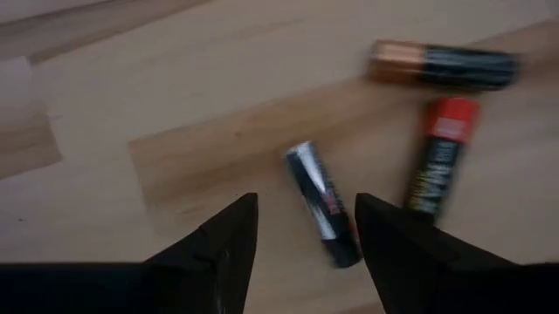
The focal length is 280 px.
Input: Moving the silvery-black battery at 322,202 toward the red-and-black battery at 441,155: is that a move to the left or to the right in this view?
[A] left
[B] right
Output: [B]
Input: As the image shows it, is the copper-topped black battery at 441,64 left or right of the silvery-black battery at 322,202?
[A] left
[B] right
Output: [B]
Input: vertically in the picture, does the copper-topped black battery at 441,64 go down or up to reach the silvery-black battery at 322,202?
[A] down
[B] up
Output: [A]
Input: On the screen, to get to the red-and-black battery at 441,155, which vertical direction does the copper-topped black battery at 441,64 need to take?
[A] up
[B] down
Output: [B]
